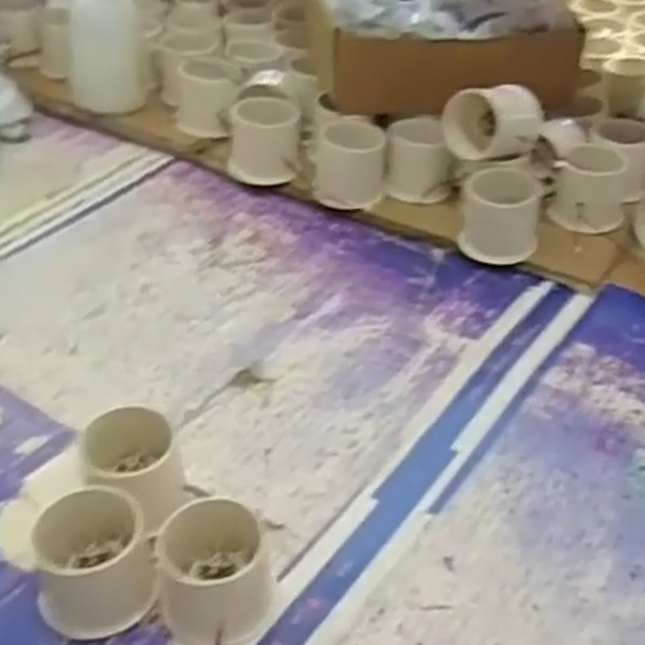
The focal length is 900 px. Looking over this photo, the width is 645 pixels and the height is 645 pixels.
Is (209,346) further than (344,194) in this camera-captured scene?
No

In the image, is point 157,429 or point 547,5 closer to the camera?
point 157,429

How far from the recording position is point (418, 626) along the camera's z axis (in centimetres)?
44.8

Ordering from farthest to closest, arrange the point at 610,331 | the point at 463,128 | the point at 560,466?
the point at 463,128, the point at 610,331, the point at 560,466

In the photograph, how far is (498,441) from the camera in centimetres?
53.5

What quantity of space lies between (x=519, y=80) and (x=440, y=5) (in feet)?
0.282

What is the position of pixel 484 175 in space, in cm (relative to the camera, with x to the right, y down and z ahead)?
(11.9, -10.8, 65.4)

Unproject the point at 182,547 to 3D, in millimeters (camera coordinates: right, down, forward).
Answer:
(-70, 113, 458)

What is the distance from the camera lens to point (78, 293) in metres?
0.644

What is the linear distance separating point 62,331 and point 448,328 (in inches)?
10.15

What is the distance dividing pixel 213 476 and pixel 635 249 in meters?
0.377

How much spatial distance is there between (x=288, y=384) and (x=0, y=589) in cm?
20.2

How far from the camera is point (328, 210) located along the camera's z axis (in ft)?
2.371

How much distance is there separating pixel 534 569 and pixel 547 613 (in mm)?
31

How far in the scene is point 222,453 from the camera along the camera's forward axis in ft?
1.754

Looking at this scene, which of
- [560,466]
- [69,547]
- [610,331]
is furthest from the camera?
[610,331]

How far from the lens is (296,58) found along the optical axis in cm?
81.7

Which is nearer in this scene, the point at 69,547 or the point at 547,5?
the point at 69,547

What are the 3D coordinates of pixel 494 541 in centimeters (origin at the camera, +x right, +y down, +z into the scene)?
(9.5, 12.1, 48.8)

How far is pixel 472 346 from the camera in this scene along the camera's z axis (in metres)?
0.591

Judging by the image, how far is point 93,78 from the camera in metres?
0.797

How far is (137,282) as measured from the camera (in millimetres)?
658

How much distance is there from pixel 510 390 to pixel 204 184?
1.068 ft
